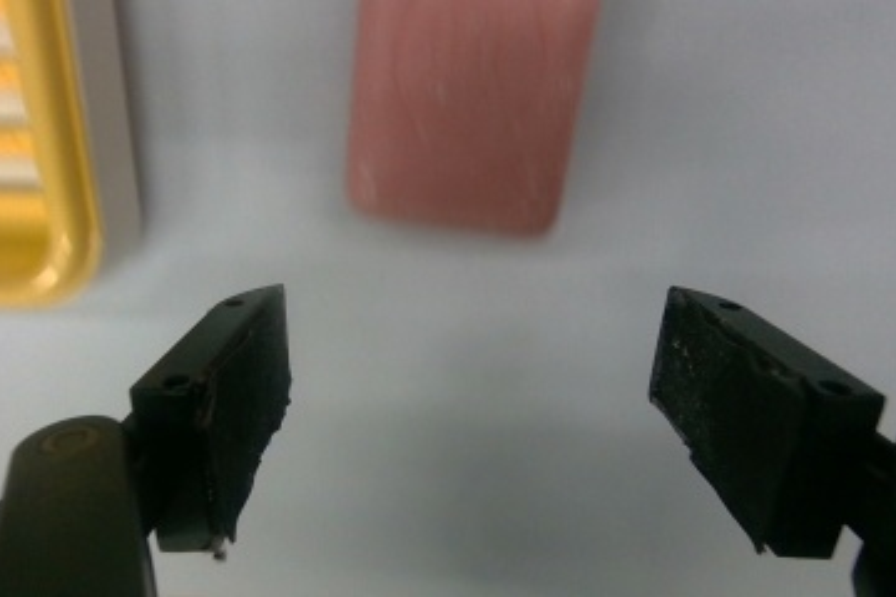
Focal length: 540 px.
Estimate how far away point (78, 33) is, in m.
0.119
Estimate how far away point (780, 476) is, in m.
0.070
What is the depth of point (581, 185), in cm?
15.3
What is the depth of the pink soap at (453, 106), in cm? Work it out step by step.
Physical span ≈ 4.9 cm
Edge pixels: (355, 98), (573, 118)
Apparent span = √((573 - 355)² + (118 - 98)²) = 219 px
Depth = focal length × physical span / apparent span = 540 × 4.9 / 219 = 12.1 cm
